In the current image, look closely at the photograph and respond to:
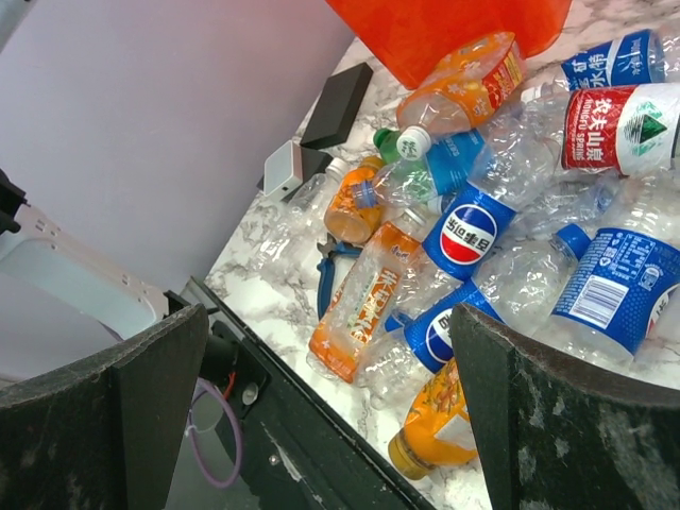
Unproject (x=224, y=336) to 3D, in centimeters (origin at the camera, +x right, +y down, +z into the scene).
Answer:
(-18.8, 12.4, 66.1)

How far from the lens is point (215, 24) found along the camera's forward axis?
0.744 meters

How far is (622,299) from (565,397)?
10.00 inches

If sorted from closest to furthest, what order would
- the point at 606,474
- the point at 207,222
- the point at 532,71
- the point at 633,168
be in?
the point at 606,474
the point at 633,168
the point at 532,71
the point at 207,222

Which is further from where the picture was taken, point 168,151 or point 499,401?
point 168,151

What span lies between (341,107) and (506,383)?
0.678 m

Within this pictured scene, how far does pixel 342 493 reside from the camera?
0.407 m

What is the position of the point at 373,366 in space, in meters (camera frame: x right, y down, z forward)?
(0.028, 0.102, 0.393)

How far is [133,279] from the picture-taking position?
1.635ft

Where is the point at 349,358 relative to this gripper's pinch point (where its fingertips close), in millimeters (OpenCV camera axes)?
(12, 87, 291)

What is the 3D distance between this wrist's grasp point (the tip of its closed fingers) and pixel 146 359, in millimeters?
63

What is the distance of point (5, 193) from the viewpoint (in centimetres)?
40.2

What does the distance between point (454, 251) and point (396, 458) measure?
0.598 ft

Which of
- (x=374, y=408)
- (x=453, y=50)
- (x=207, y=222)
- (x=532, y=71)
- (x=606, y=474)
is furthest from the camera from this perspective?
(x=207, y=222)

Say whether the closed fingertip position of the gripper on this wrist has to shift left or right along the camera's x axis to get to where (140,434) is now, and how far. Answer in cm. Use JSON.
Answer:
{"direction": "left", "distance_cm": 4.4}

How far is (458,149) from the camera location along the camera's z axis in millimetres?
433

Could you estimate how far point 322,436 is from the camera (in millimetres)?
456

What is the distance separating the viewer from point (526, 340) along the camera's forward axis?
0.341 feet

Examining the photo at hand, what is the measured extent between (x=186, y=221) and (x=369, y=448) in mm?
584

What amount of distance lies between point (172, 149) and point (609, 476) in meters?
0.818

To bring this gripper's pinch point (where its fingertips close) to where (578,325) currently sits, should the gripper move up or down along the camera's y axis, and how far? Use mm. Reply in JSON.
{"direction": "down", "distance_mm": 28}

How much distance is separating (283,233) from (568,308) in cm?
48.3

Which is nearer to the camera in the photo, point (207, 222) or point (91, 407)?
point (91, 407)

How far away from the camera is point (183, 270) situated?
0.837m

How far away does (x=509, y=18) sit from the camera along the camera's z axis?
1.530ft

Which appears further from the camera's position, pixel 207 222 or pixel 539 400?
pixel 207 222

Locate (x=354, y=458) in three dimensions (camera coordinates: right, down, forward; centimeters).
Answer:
(1.1, 20.2, 41.7)
